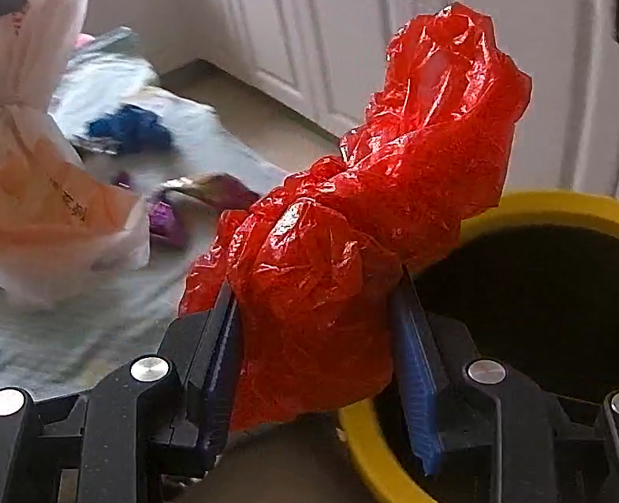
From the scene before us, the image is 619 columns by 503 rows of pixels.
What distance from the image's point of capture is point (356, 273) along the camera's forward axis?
0.333ft

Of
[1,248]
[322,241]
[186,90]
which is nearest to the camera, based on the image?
[322,241]

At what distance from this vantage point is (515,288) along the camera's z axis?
1.255 feet

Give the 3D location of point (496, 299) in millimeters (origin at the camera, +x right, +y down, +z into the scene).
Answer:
(158, 46, 392)

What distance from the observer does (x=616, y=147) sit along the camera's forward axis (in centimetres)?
54.5

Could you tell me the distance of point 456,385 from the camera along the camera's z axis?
0.263 feet

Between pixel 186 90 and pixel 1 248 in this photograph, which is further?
pixel 186 90

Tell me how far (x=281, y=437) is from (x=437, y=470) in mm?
253

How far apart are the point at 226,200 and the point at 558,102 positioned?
0.52 metres

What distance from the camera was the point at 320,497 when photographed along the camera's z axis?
0.858ft

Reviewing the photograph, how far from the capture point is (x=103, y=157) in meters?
0.34

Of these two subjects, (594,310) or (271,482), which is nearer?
(271,482)

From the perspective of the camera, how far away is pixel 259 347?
0.11 m

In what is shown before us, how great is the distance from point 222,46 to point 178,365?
162.5 cm

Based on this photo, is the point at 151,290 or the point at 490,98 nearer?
the point at 490,98

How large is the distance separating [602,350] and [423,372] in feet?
1.23

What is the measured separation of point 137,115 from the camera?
0.39 metres

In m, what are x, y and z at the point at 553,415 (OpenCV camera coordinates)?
(0.041, 0.030, 0.073)

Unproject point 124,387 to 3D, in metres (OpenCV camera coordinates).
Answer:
(-0.031, 0.024, 0.076)

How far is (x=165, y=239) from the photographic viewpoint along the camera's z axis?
0.982 feet

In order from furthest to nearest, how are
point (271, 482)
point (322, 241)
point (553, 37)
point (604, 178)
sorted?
point (604, 178) > point (553, 37) > point (271, 482) > point (322, 241)

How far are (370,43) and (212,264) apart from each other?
0.86m

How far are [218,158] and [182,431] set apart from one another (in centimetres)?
31.6
